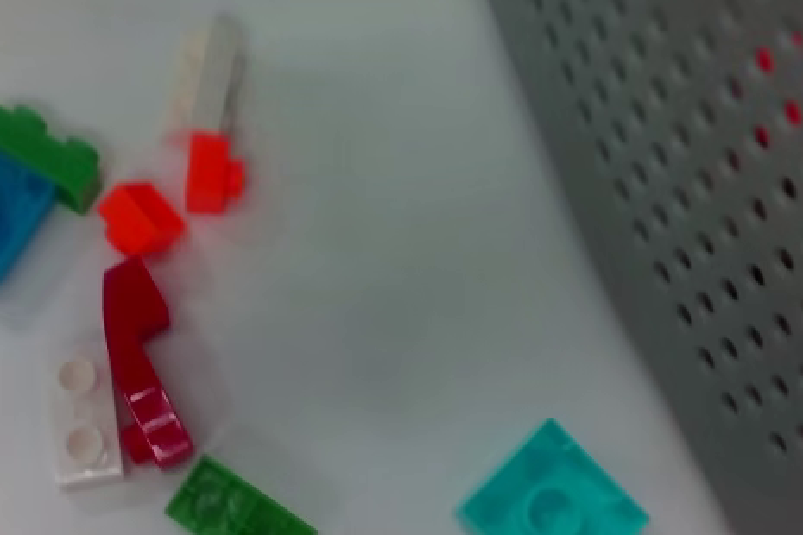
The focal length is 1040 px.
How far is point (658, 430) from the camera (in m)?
0.26
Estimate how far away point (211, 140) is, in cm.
26.1
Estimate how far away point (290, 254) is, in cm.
26.7
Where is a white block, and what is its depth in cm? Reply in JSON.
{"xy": [80, 387], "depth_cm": 24.1}
